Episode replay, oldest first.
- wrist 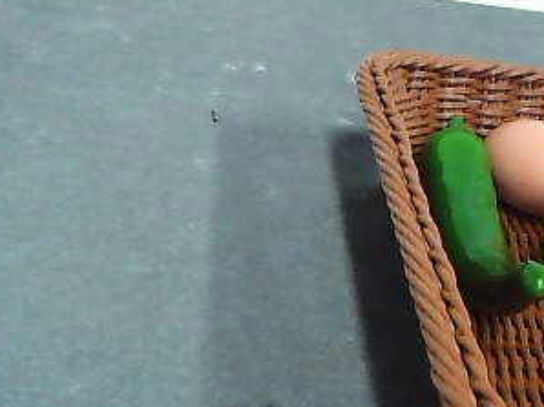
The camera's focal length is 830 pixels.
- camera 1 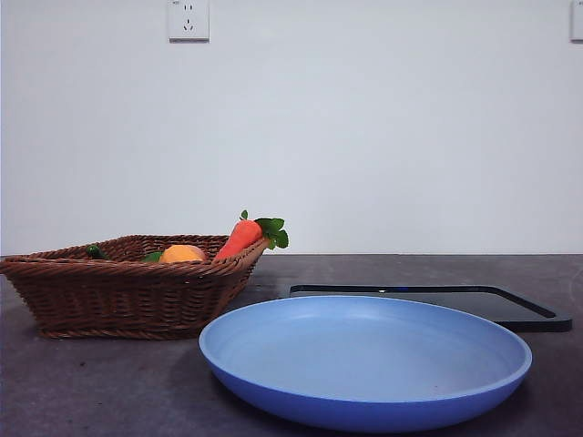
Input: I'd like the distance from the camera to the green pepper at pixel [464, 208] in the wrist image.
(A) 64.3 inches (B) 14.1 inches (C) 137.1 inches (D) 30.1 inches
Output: B
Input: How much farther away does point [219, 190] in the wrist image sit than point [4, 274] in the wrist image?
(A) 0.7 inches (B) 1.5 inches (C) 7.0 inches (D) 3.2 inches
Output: D
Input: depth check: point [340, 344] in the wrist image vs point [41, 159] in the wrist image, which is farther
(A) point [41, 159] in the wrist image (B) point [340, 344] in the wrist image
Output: A
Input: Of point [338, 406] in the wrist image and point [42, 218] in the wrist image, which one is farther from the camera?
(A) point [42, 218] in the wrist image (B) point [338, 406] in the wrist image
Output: A
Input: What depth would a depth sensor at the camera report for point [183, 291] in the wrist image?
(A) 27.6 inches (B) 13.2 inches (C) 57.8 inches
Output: B
